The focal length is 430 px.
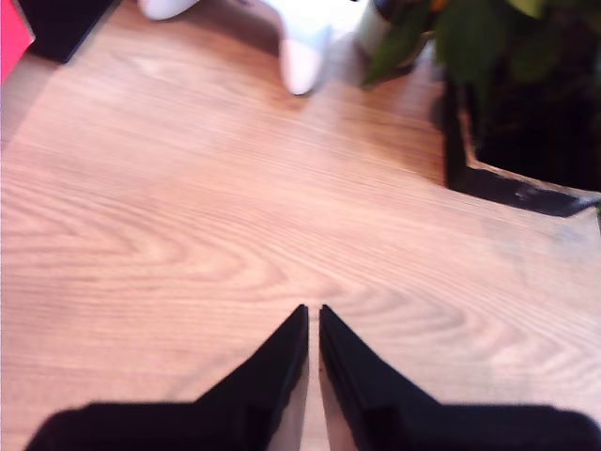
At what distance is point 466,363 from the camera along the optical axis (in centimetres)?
28.9

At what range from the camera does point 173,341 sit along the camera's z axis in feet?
0.83

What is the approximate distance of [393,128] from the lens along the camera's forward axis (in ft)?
1.19

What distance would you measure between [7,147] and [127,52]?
0.11 meters

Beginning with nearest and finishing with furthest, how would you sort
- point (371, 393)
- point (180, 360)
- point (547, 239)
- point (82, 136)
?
point (371, 393)
point (180, 360)
point (82, 136)
point (547, 239)

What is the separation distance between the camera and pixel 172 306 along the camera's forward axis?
262 millimetres

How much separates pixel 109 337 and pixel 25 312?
0.05 m

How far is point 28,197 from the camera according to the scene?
270 millimetres

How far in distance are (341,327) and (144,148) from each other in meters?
0.24

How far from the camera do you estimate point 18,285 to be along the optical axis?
0.25 meters

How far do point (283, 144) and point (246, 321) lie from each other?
0.14m

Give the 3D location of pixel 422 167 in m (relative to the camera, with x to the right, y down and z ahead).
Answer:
(0.095, -0.048, 0.351)

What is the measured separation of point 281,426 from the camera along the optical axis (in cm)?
8.3

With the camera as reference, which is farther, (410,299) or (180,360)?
(410,299)

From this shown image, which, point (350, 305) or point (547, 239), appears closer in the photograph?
point (350, 305)

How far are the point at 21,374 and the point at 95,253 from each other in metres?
0.08

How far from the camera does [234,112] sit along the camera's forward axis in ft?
1.09

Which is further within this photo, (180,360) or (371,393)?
(180,360)

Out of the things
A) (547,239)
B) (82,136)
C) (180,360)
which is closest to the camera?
(180,360)

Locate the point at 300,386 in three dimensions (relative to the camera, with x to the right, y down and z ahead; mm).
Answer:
(-1, 41, 109)

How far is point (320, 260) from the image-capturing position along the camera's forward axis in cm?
29.6

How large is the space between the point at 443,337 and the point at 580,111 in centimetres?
23.6

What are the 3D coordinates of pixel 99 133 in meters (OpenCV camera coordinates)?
(-0.144, -0.064, 0.298)
